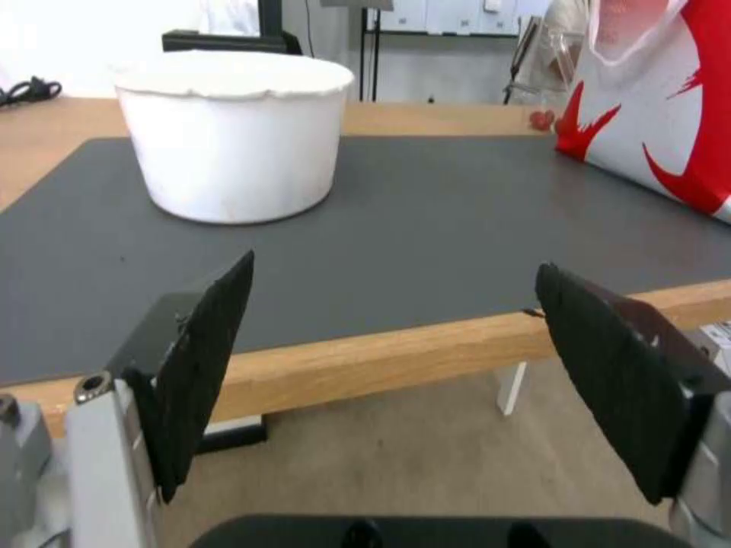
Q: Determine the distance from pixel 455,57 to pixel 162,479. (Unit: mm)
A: 3489
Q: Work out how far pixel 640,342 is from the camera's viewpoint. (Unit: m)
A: 0.083
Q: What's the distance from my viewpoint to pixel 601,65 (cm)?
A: 46.7
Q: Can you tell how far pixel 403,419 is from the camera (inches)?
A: 46.2
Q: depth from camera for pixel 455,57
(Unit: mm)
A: 3149
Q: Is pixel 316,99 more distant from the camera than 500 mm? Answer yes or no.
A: no
